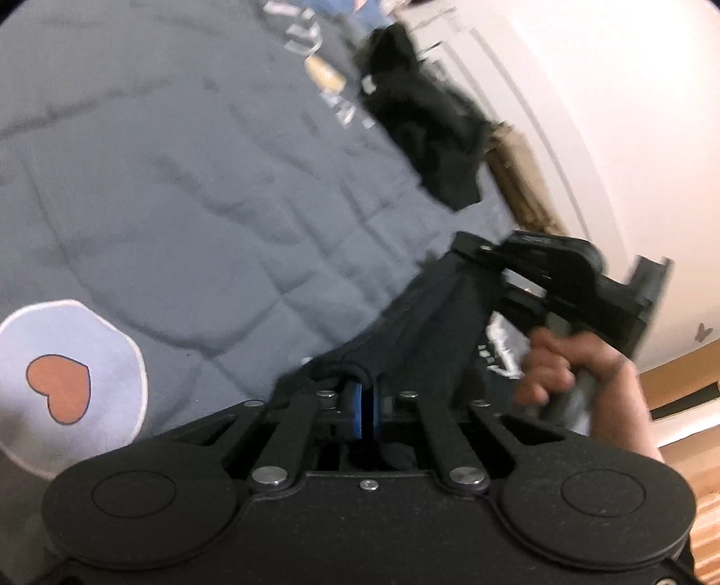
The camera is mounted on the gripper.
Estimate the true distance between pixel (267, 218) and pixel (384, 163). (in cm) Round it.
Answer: 22 centimeters
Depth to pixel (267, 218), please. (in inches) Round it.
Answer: Close to 8 inches.
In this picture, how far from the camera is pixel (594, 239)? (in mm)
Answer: 1468 millimeters.
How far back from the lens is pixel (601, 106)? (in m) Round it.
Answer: I'd estimate 1.17 meters.
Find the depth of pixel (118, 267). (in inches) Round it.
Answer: I'd say 5 inches.
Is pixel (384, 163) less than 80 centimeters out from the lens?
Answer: yes
